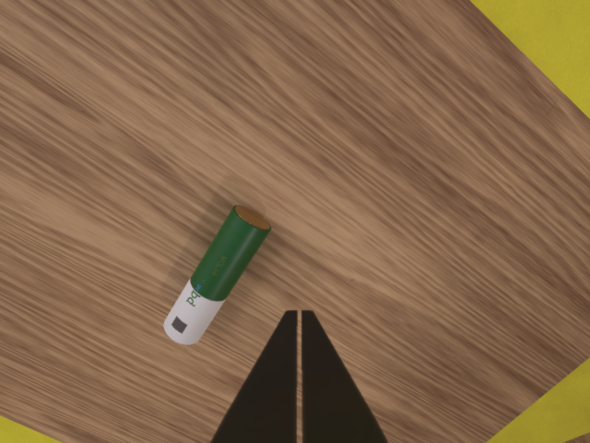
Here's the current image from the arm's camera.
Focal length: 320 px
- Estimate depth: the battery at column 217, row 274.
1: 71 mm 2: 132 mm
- 2: 132 mm
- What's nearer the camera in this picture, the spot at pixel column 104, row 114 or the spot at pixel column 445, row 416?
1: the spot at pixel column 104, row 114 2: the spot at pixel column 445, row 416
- 1: the spot at pixel column 104, row 114
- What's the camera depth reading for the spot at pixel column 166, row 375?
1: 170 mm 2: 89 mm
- 1: 170 mm
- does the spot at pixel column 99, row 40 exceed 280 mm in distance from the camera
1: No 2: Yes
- 1: No
